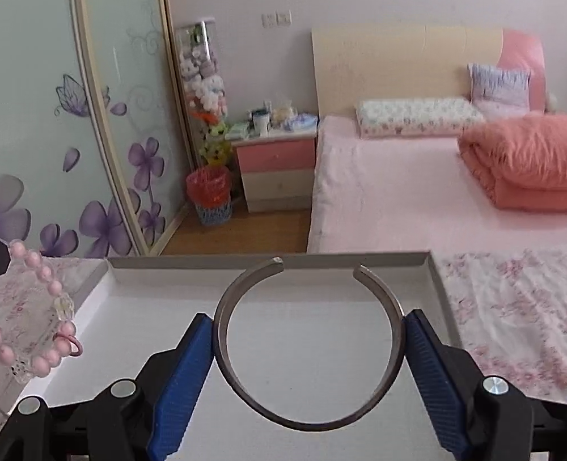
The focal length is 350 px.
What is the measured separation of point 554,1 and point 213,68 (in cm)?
230.2

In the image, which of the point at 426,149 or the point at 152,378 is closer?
the point at 152,378

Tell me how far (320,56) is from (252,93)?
486 mm

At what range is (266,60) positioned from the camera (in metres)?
1.97

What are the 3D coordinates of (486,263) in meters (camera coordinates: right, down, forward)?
(0.200, 0.034, 0.303)

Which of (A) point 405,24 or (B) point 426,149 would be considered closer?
(B) point 426,149

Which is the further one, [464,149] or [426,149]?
[426,149]

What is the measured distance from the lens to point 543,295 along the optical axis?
249 millimetres

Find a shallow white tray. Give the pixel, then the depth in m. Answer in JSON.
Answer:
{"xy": [436, 291], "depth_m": 0.256}

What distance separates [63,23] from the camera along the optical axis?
1.05m

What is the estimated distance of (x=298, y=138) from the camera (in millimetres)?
1828

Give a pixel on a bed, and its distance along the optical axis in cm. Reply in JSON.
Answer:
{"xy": [424, 212], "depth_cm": 99.7}

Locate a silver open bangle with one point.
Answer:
(226,313)

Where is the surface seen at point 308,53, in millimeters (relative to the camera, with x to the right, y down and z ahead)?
(133, -1067, 1911)

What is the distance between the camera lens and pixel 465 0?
5.159 ft

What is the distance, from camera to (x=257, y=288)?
318 millimetres

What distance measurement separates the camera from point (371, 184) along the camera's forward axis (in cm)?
120.3

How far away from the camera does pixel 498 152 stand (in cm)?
91.8

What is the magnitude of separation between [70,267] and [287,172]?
5.260 ft

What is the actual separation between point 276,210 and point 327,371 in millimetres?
1842
